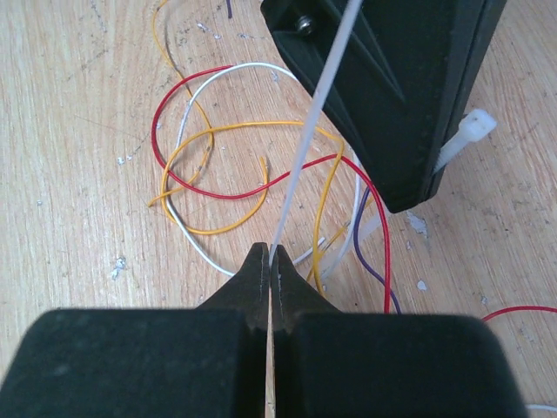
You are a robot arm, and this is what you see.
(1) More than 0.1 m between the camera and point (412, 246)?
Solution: Yes.
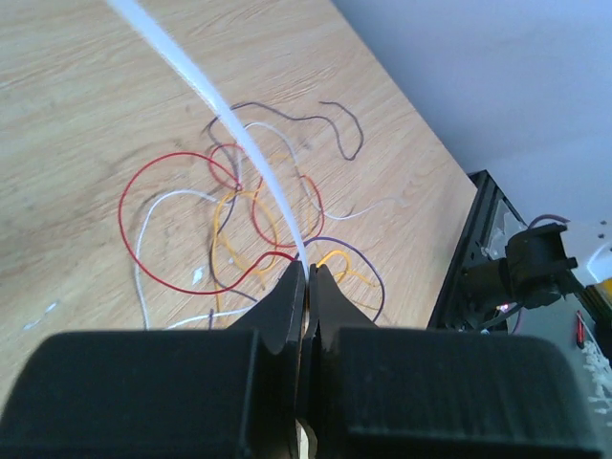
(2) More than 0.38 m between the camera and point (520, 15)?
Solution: Yes.
